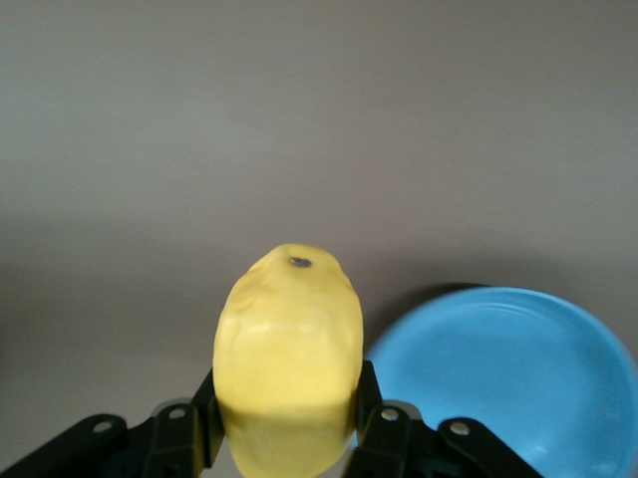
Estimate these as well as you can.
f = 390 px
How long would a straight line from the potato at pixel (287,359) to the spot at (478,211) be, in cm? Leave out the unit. 21.1
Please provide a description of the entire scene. A black gripper holds a yellow, rounded, slightly lumpy object with a small dark mark near its top. To the right, a round blue plate rests on a plain greyish surface, partly hidden behind the gripper.
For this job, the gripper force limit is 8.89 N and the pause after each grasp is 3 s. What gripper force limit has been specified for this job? The specified gripper force limit is 8.89 N.
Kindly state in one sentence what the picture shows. The picture shows a black gripper grasping a yellow, lumpy object beside a round blue plate on a plain greyish surface.
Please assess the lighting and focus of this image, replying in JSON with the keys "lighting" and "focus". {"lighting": "dim and uneven, with soft shadows", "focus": "somewhat soft"}
